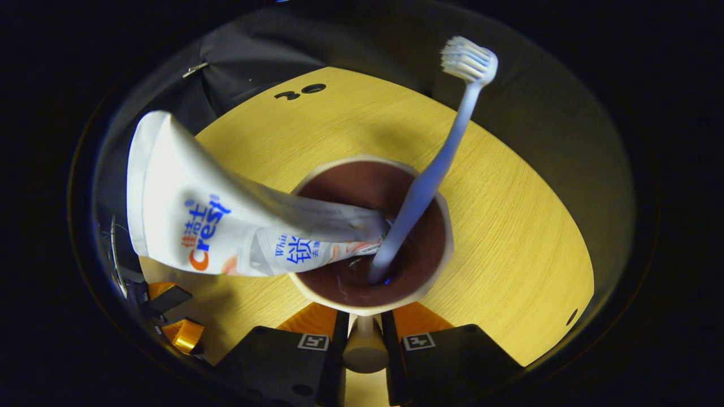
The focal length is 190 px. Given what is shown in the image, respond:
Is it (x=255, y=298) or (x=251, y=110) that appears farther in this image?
(x=251, y=110)

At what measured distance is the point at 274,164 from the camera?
0.220 m

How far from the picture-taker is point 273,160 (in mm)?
223

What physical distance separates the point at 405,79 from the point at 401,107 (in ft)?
0.293

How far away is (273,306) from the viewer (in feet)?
0.477

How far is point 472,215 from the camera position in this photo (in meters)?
0.181

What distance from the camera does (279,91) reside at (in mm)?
321

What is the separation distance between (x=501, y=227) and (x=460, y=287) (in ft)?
0.322

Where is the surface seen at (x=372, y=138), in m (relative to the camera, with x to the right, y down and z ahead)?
(0.014, -0.110, 0.233)

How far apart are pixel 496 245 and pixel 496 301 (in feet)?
0.253

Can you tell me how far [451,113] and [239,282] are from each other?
0.431 m

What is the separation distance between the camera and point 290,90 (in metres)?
0.318

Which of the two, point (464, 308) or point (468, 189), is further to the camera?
point (468, 189)

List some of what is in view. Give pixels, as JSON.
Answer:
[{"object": "cup", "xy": [438, 265]}, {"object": "white toothpaste tube", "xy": [209, 217]}, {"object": "pale blue toothbrush", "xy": [447, 147]}]

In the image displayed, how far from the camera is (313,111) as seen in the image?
26.8 centimetres

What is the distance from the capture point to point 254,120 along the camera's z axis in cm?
27.1

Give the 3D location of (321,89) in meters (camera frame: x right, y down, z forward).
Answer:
(-0.088, -0.295, 0.307)
